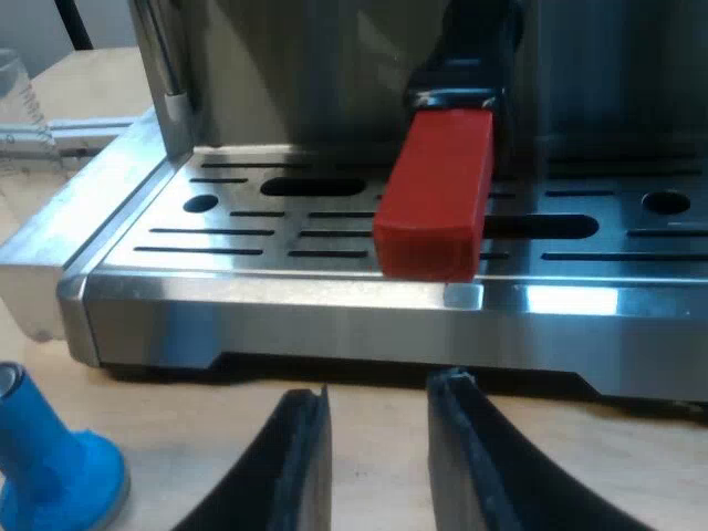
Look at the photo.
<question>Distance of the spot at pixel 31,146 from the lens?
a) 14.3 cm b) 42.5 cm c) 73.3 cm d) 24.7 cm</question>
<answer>b</answer>
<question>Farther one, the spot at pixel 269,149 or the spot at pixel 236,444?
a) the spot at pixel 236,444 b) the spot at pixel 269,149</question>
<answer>b</answer>
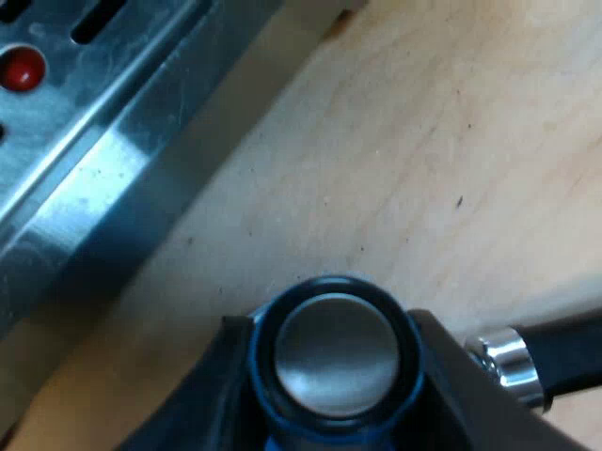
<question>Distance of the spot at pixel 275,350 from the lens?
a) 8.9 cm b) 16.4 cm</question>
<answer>a</answer>
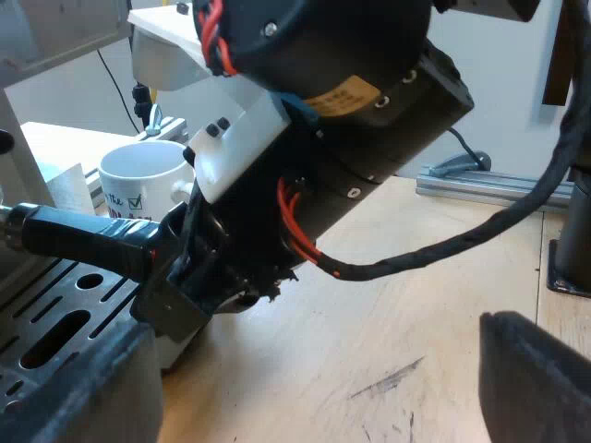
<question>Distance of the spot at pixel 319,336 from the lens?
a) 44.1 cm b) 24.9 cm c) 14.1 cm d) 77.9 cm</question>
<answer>a</answer>
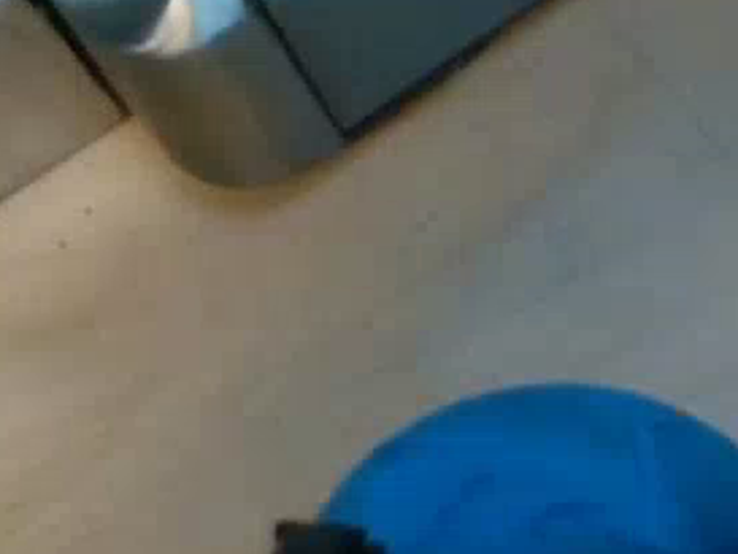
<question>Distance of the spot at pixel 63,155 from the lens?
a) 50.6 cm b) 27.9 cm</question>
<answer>b</answer>
